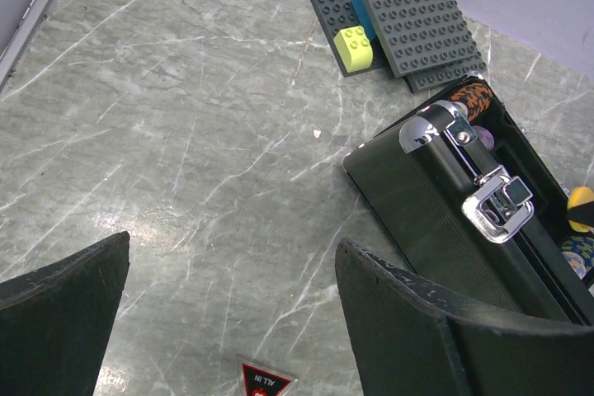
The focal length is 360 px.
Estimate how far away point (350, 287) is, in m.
0.127
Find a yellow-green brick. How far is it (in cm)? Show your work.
Location: (352, 43)
Edges: (345, 28), (363, 68)
Apparent size = sqrt((363 - 345)^2 + (68 - 28)^2) = 44 px
True size: about 5.2 cm
Depth = focal length * true size / apparent size = 360 * 5.2 / 44 = 42.5 cm
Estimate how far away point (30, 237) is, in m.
0.337
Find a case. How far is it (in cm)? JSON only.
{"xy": [469, 201], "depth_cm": 17.1}
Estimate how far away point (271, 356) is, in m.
0.366
